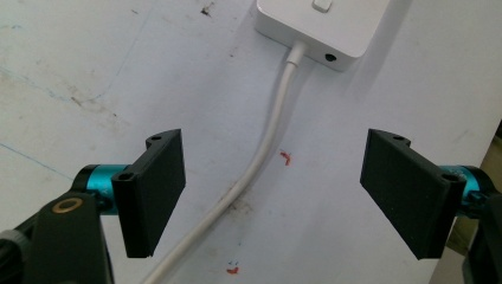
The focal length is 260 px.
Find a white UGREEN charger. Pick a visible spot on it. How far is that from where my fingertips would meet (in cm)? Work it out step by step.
Where the fingertips would meet: at (273, 159), depth ≈ 11.4 cm
White UGREEN charger: at (333, 25), depth ≈ 18.2 cm
Forward = object depth - fingertip depth = 18.2 - 11.4 = 6.8 cm
Right of the fingertips ≈ 4.9 cm
Down from the fingertips ≈ -9.0 cm
Distance = √(forward² + right² + down²) = √(6.8² + 4.9² + (-9.0)²) = 12.3 cm
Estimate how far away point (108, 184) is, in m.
0.077
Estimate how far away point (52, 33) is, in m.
0.207
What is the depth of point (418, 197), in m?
0.076
